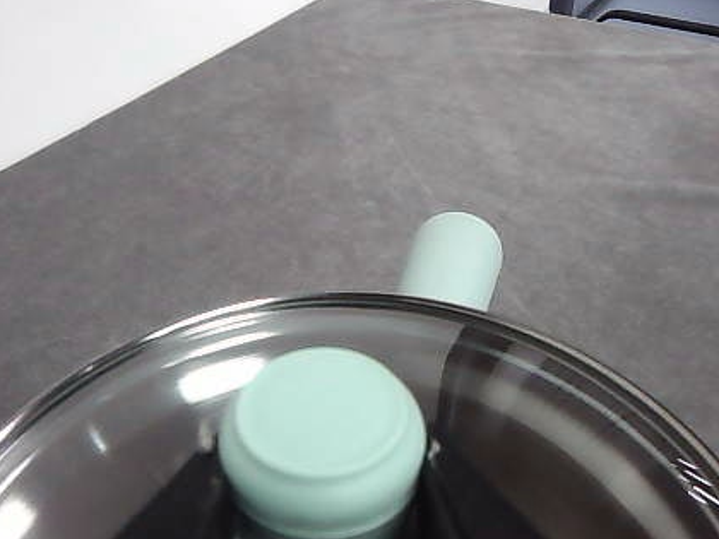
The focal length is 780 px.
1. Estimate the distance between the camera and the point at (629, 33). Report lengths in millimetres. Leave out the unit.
706
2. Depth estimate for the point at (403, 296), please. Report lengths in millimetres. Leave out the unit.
194
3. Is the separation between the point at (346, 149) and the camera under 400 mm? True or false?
false
